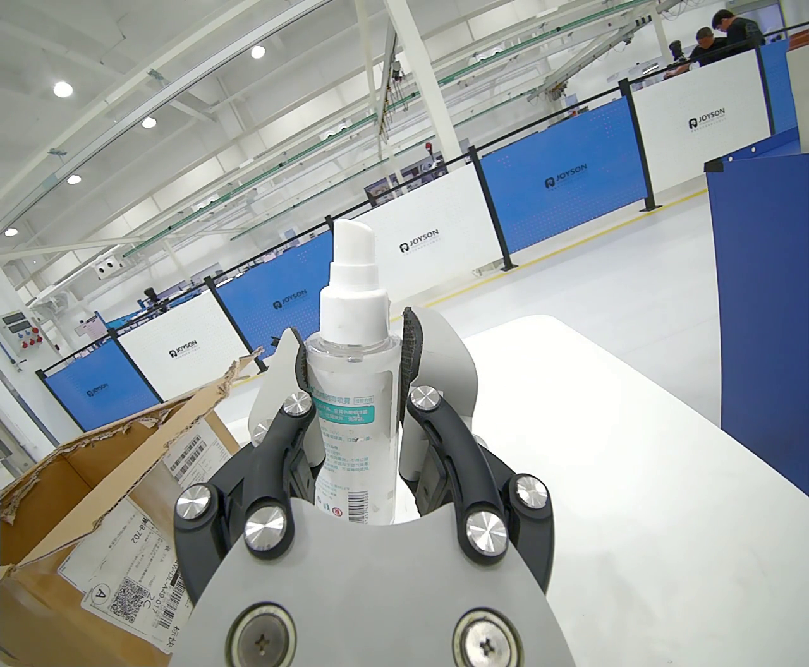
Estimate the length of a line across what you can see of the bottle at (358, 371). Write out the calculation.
Physical size ~ 3.2 cm
Edge pixels: (308, 370), (398, 373)
Size in the image = sqrt((398 - 308)**2 + (373 - 370)**2) = 90 px
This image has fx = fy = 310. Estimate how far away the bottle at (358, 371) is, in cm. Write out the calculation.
Depth = focal length * physical size / size in the image = 310 * 3.2 / 90 = 11.0 cm
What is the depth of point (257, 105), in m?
4.364
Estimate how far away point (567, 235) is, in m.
2.933
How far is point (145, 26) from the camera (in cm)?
281.4
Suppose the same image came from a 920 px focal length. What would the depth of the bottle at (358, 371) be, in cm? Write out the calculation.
Depth = focal length * physical size / size in the image = 920 * 3.2 / 90 = 32.7 cm
